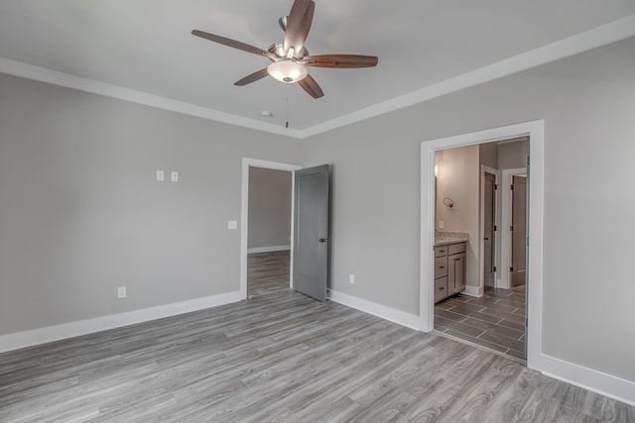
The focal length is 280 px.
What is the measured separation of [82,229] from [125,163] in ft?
2.80

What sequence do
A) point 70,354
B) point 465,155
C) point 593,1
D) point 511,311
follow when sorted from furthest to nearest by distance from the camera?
1. point 465,155
2. point 511,311
3. point 70,354
4. point 593,1

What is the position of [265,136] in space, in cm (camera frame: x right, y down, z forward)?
(-84, -122, 459)

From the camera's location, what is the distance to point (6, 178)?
2734 millimetres

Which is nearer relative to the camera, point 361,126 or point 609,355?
point 609,355

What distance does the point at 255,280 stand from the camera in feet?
18.0

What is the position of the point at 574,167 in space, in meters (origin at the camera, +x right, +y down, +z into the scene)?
(2.07, -0.35, 2.29)

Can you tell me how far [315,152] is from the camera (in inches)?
188

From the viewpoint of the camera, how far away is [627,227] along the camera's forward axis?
6.81 feet

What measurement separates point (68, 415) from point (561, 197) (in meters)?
3.98

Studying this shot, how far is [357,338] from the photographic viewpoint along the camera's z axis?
3.10 metres

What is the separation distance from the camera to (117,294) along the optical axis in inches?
130

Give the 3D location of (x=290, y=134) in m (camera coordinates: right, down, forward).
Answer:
(-0.47, -1.33, 4.89)

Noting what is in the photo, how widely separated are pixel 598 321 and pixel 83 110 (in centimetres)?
521

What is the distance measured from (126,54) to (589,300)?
447cm

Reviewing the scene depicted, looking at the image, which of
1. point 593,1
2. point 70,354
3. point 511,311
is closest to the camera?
point 593,1

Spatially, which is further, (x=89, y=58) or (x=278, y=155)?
(x=278, y=155)

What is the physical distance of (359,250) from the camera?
4020 millimetres

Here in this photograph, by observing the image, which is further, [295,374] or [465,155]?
[465,155]

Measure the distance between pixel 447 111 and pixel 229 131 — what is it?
9.66 feet

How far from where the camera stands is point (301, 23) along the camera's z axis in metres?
1.67

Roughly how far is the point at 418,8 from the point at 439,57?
774mm

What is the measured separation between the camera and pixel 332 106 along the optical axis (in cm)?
386
